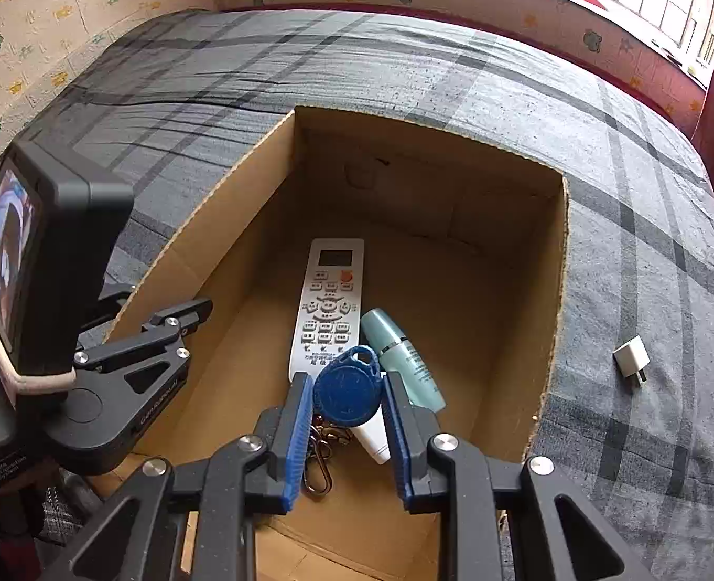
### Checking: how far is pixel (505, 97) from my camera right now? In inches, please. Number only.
17.1

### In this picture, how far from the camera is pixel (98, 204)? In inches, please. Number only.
2.5

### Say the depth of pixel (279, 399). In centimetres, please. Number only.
22.9

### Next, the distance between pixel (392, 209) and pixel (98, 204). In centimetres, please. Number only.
24.9

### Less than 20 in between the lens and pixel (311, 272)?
yep

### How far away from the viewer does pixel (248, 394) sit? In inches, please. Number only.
9.1

